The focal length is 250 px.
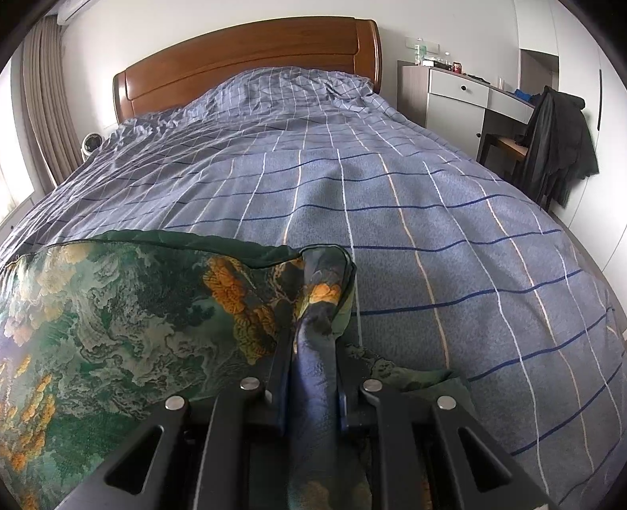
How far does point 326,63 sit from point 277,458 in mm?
1597

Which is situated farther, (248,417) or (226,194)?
(226,194)

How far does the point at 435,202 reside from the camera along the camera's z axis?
7.41 inches

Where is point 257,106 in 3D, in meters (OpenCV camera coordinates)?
(-0.227, -0.626, 0.865)

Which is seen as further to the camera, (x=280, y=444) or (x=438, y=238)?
(x=438, y=238)

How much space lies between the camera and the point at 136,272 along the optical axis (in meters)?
0.10

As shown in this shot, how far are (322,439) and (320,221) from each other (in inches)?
5.89

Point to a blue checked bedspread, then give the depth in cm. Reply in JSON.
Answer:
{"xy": [392, 196], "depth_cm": 20.0}

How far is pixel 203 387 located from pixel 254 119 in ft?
2.54

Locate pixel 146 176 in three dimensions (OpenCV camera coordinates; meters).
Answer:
(-0.280, -0.140, 0.328)

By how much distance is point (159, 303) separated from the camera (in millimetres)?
97

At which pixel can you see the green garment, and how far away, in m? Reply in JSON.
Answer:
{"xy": [114, 316], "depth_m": 0.084}

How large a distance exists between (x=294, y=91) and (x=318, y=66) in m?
0.48

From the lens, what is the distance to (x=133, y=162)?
46.4 centimetres

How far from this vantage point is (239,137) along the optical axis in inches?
17.18

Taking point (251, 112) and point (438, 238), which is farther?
point (251, 112)

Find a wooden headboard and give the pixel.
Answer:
[241,65]

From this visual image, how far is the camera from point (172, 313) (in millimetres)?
98

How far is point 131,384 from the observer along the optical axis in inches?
2.96

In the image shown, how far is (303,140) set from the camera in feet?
1.24
